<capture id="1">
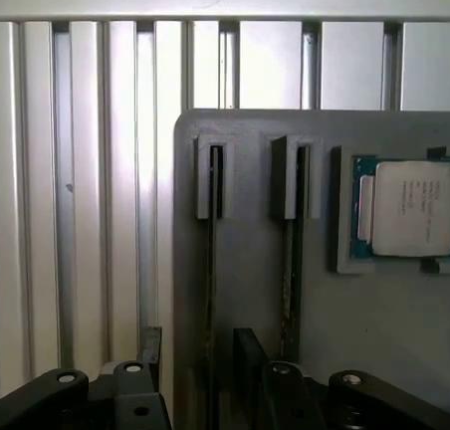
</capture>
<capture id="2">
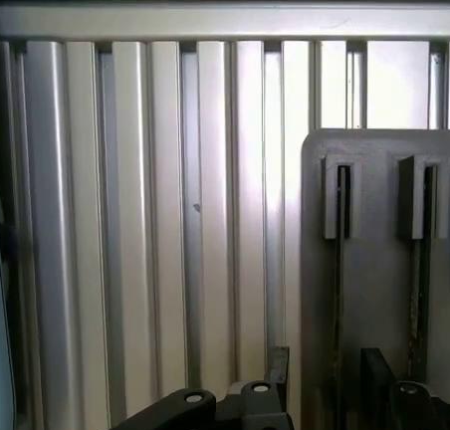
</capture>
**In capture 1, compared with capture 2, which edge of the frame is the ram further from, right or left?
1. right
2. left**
1.

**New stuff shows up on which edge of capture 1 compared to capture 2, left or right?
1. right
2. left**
1.

